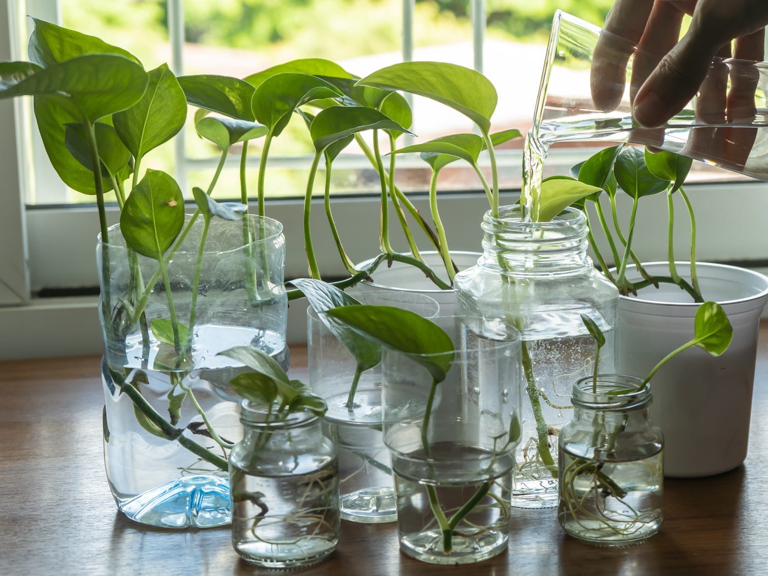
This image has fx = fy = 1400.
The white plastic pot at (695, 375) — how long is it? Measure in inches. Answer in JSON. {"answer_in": 4.4}
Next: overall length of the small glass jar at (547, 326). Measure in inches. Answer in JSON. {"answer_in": 5.9}
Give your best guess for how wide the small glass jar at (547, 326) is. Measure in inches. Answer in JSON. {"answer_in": 3.0}
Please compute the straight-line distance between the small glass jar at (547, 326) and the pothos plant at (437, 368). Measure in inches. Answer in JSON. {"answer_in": 3.4}
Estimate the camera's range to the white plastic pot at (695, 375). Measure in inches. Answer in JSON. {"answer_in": 28.8}
